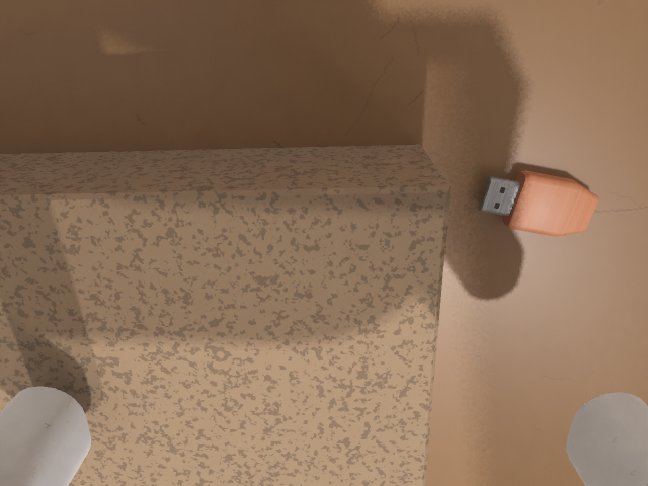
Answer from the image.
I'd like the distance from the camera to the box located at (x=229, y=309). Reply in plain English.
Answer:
9 cm, roughly.
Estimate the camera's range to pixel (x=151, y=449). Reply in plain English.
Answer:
Roughly 10 cm from the viewpoint.
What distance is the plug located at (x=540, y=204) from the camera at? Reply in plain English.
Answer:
Around 10 cm.
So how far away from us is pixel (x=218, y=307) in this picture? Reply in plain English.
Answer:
It's 9 cm away.
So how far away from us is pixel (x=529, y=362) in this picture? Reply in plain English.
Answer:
It's roughly 13 cm from the lens.
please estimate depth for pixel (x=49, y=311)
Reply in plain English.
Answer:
9 cm.
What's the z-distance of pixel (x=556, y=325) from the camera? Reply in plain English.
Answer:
Maybe 12 cm.
